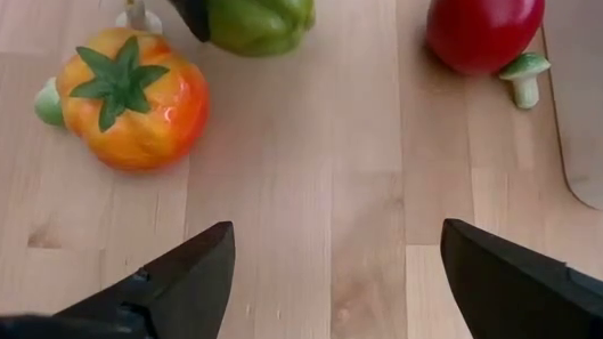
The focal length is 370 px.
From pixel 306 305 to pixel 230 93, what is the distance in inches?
5.82

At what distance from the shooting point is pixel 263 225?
23.7 centimetres

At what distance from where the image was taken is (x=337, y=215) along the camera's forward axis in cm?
24.1

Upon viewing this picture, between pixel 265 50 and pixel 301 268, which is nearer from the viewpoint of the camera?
pixel 265 50

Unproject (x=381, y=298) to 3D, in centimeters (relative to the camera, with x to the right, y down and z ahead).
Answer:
(5.0, 8.0, 23.0)

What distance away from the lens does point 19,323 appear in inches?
1.49

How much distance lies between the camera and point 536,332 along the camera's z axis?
6.8 centimetres

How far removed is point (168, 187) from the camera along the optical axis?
23.9cm

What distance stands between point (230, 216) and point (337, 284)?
0.08 m

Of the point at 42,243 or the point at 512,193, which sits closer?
the point at 42,243

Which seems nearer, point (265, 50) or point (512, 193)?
point (265, 50)

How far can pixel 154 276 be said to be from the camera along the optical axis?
0.07 metres

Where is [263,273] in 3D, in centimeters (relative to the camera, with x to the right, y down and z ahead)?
(-2.3, 6.4, 23.0)

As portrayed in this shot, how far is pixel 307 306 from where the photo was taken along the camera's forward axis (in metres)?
0.23

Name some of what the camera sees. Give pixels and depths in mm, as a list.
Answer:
- orange pepper (132, 94): 188 mm
- red apple (485, 17): 224 mm

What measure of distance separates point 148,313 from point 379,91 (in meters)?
0.23

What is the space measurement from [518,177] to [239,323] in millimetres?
208

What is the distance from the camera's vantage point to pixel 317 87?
0.861 feet
